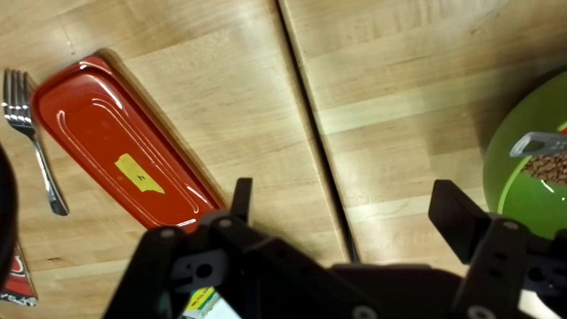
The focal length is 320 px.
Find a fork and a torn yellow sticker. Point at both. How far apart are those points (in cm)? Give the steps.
Fork: at (18, 87), depth ≈ 32.4 cm
Torn yellow sticker: at (126, 164), depth ≈ 35.5 cm
Difference across the image ≈ 12.1 cm
Depth difference = 35.5 - 32.4 = 3.1 cm
Total distance = √(difference across the image² + depth difference²) = √(12.1² + 3.1²) = 12.5 cm
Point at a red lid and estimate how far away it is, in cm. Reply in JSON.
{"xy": [89, 110], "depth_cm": 32.1}
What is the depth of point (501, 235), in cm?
10.8
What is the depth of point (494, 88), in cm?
28.1
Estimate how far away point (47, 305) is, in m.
0.576
